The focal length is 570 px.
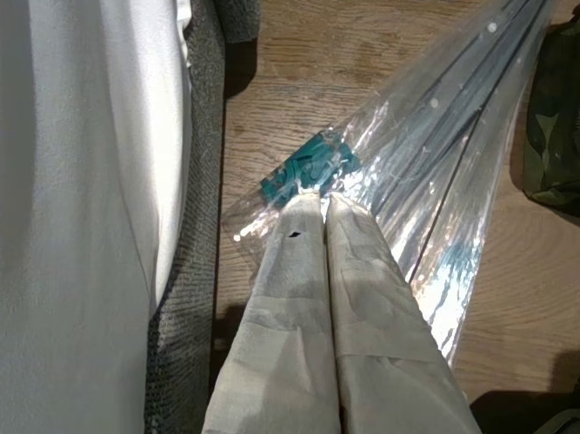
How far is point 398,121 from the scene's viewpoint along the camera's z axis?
0.62 m

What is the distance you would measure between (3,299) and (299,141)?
0.54m

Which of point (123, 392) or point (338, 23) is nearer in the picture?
point (123, 392)

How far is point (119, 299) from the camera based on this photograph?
0.23 m

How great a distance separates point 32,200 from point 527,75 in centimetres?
62.0

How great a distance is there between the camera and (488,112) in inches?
25.02

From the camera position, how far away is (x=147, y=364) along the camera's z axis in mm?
286

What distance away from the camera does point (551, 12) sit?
0.65 metres

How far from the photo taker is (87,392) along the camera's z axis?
195 mm

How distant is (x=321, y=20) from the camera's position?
67.0cm

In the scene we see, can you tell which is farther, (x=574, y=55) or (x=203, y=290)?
(x=574, y=55)

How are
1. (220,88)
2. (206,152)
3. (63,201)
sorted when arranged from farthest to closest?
(220,88), (206,152), (63,201)

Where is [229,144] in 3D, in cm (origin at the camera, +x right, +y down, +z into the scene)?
(-7.1, -8.3, 65.5)

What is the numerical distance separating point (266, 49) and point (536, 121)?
31.4cm

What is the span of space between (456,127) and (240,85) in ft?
0.81

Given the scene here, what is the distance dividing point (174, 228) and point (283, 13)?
1.533 feet

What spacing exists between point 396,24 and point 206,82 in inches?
12.82

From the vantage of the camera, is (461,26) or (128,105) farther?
(461,26)

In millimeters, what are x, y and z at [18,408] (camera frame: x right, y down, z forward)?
(-73, 51, 145)

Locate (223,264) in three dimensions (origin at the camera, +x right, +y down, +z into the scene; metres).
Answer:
(-0.076, 0.054, 0.630)

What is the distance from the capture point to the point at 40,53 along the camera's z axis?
0.490 feet

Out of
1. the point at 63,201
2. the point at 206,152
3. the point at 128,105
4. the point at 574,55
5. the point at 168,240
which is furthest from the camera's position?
the point at 574,55

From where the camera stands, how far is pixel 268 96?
661 millimetres
